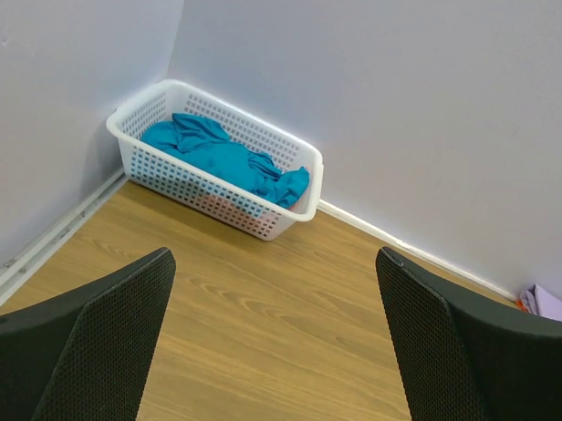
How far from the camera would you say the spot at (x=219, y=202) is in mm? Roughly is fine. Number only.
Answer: 574
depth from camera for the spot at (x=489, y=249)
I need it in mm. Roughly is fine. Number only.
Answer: 823
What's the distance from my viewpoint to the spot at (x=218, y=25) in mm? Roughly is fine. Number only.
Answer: 653
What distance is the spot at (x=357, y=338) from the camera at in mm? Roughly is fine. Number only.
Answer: 566
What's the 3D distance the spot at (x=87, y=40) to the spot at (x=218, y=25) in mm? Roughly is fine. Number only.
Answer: 289
